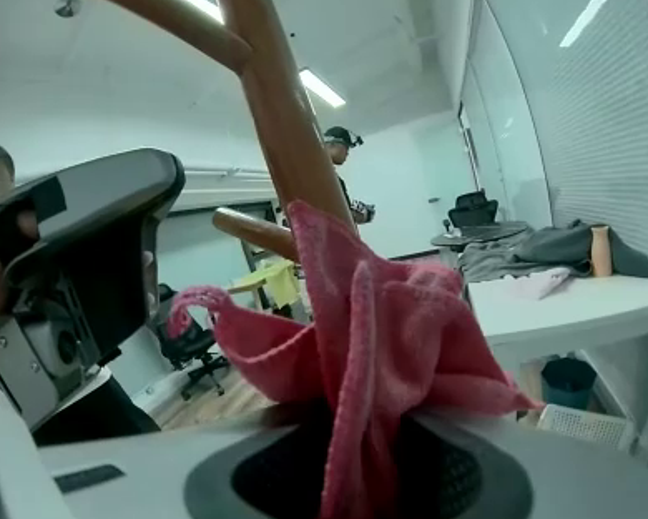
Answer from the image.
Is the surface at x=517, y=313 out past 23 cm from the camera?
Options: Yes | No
Yes
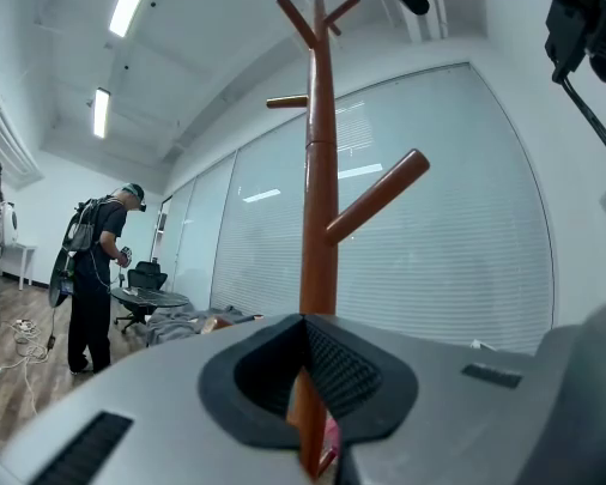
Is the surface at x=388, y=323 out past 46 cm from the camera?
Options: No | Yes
Yes
